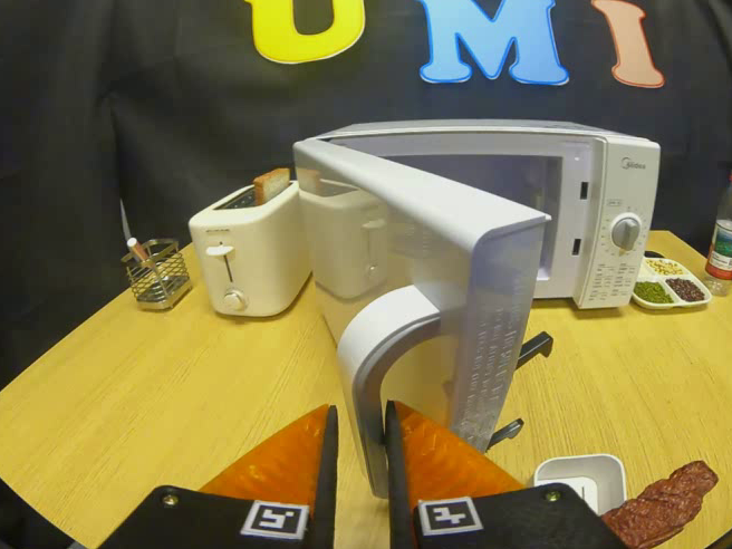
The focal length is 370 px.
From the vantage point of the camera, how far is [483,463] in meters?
0.09

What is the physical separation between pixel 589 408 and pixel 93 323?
73.6 centimetres

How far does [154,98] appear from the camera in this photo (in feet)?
2.41

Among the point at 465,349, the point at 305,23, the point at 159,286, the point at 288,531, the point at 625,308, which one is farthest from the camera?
the point at 305,23

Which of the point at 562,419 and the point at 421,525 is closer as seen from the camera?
the point at 421,525

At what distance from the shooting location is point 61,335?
67.2 cm

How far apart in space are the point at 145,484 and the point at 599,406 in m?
0.42

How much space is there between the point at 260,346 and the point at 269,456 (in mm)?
348

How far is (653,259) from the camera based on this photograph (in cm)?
48.6

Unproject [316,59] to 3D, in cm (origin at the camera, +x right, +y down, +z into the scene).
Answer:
(-11.0, -55.0, 68.1)

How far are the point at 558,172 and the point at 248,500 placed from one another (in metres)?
0.41

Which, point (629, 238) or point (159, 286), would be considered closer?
point (629, 238)

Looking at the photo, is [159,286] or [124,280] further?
[124,280]

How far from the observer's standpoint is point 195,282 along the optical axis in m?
0.64

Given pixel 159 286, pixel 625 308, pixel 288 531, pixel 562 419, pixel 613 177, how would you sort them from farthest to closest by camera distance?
pixel 159 286, pixel 625 308, pixel 613 177, pixel 562 419, pixel 288 531

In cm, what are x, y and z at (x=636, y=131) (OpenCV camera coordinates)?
(63.5, -37.7, 61.5)

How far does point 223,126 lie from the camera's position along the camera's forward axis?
77.1cm

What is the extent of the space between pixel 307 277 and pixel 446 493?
51.1cm

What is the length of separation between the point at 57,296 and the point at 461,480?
0.97m

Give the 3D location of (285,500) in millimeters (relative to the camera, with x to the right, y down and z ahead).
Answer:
(-21, 69, 77)

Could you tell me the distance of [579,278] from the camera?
38.9 centimetres

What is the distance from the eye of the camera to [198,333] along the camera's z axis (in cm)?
47.4

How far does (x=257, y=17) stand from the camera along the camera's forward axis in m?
0.63
